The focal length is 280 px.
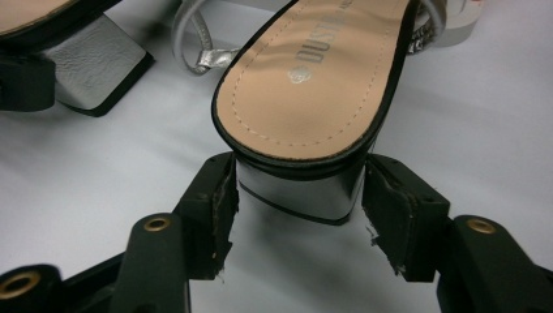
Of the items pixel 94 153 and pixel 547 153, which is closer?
pixel 547 153

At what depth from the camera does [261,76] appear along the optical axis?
0.296ft

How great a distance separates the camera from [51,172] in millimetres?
140

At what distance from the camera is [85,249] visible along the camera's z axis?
119 mm

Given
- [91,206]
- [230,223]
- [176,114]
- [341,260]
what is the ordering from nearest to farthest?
[230,223], [341,260], [91,206], [176,114]

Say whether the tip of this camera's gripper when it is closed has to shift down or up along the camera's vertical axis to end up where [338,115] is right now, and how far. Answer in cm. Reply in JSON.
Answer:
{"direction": "up", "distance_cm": 1.8}

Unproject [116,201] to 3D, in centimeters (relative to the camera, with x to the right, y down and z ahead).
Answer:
(-7.3, 2.1, 12.9)

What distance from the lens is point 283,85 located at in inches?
3.42

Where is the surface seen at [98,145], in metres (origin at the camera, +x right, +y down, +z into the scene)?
(-0.092, -0.006, 0.146)

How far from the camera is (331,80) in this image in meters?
0.085

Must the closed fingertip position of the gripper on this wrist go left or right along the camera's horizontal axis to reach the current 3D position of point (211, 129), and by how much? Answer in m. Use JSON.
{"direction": "left", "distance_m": 0.041}

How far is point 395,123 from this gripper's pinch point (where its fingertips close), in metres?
0.059

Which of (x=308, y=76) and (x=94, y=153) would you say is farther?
(x=94, y=153)

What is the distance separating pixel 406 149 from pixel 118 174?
13.6 cm

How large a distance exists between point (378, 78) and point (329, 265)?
0.069 m

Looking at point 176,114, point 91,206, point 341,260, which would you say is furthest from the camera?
point 176,114

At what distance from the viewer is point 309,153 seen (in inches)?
2.91

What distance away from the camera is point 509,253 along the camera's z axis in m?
0.053

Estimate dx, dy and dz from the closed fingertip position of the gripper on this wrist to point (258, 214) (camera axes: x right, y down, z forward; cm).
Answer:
(-1.6, 1.8, 0.8)

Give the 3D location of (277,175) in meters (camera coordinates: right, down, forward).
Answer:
(0.000, 0.005, 0.078)

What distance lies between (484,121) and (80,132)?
20.4 centimetres

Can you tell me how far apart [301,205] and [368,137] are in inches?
1.23

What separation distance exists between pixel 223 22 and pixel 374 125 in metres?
0.150

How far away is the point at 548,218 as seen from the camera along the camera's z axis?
0.109m

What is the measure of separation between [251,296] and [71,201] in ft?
0.313

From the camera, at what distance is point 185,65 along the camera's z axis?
152 mm

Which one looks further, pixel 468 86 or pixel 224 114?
pixel 468 86
